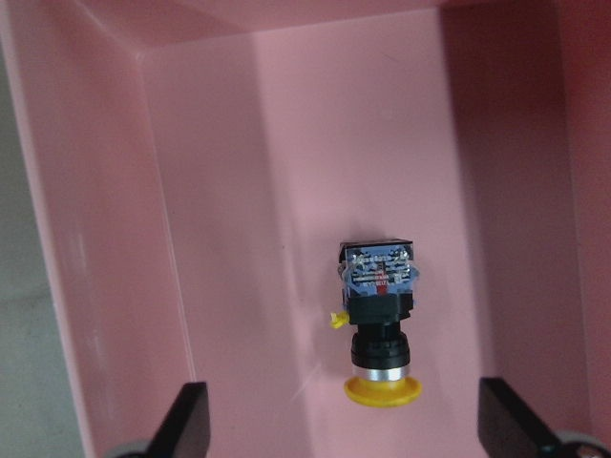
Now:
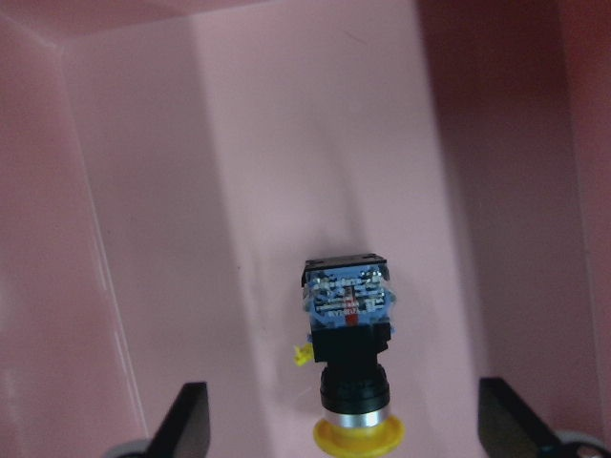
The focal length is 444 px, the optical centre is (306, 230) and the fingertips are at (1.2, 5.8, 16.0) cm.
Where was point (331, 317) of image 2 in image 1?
[365, 287]
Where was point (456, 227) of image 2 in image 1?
[469, 218]
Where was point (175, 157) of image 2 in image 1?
[234, 153]
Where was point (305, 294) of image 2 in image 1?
[342, 268]
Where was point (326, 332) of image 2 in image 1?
[360, 300]
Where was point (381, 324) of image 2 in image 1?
[406, 295]
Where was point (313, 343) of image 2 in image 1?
[348, 309]
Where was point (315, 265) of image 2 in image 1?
[352, 244]
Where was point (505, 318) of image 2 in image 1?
[507, 299]
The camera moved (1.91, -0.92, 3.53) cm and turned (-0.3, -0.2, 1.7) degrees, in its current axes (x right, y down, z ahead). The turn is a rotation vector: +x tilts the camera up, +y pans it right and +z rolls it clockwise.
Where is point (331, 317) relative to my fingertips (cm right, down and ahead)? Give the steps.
In image 1: (365, 287)
Lens distortion: small
Corrected for the turn = (365, 287) rotated by (0.3, 0.2, -1.7) degrees = (368, 283)
Disparity in x = 368 − 331 = 37 px
Pixels from centre = 368 − 306 = 62 px
Depth = (focal length × move right − pixels from centre × move ahead) / disparity = (444 × 1.91 − 62 × 3.53) / 37 = (848.04 − 218.86) / 37 = 629.18 / 37 = 17.0 cm
Right of the camera = (x − centre x) × depth / focal length = (331 − 306) × 17.0 / 444 = 1.0 cm
Down from the camera = (y − centre y) × depth / focal length = (317 − 230) × 17.0 / 444 = 3.3 cm
Offset = (right, down, depth) − fingertips = (1.0, 3.3, 17.0) − (1.2, 5.8, 16.0) = (-0.2, -2.5, 1.0) cm
Between the fingers? no
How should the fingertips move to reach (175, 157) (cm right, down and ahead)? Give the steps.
In image 1: (234, 153)
Lens distortion: small
Corrected for the turn = (234, 153) rotated by (0.3, 0.2, -1.7) degrees = (233, 153)
Disparity in x = 233 − 175 = 58 px
Pixels from centre = 233 − 306 = -73 px
Depth = (focal length × move right − pixels from centre × move ahead) / disparity = (444 × 1.91 − (-73) × 3.53) / 58 = (848.04 − (-257.69)) / 58 = 1105.73 / 58 = 19.1 cm
Right of the camera = (x − centre x) × depth / focal length = (175 − 306) × 19.1 / 444 = -5.6 cm
Down from the camera = (y − centre y) × depth / focal length = (157 − 230) × 19.1 / 444 = -3.1 cm
Offset = (right, down, depth) − fingertips = (-5.6, -3.1, 19.1) − (1.2, 5.8, 16.0) = (-6.8, -8.9, 3.1) cm
Between the fingers? no
